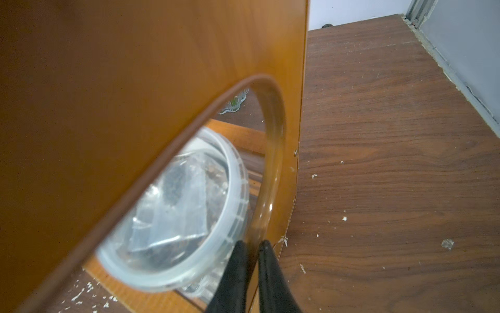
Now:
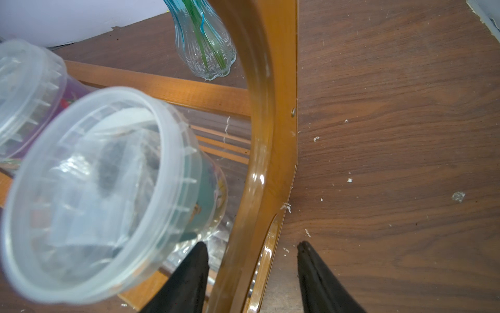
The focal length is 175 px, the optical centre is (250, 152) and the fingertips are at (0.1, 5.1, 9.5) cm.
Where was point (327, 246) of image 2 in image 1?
[322, 284]
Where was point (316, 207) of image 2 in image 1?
[312, 243]
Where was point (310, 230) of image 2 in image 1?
[306, 266]
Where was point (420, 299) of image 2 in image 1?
out of view
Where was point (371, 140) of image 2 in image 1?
[364, 181]
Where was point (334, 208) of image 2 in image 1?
[329, 245]
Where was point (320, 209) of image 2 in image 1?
[316, 245]
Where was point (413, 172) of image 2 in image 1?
[404, 216]
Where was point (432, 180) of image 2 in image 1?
[422, 225]
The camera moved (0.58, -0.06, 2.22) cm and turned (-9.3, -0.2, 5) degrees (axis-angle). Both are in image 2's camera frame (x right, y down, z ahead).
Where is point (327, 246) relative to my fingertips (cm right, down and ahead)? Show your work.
Match in image 1: (322, 284)
Lens distortion: small
With the camera's turn undone = (322, 284) rotated by (9.3, 0.2, -5) degrees = (325, 238)
Shift in y = 238 − 246 = -8 px, too small to triangulate
Depth ≈ 22.2 cm
Right of the camera ≈ 9.7 cm
Down from the camera ≈ 11.1 cm
Offset = (right, down, depth) − fingertips = (9.7, 11.1, 22.2) − (0.1, 5.1, 9.5) = (9.6, 6.0, 12.7) cm
Between the fingers? no
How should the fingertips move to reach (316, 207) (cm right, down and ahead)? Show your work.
Match in image 1: (312, 243)
Lens distortion: small
With the camera's turn undone = (312, 243) rotated by (9.3, 0.2, -5) degrees = (315, 204)
Shift in y = 204 − 207 = -3 px, too small to triangulate
Depth ≈ 23.8 cm
Right of the camera ≈ 8.9 cm
Down from the camera ≈ 7.0 cm
Offset = (right, down, depth) − fingertips = (8.9, 7.0, 23.8) − (0.1, 5.1, 9.5) = (8.8, 1.9, 14.3) cm
Between the fingers? no
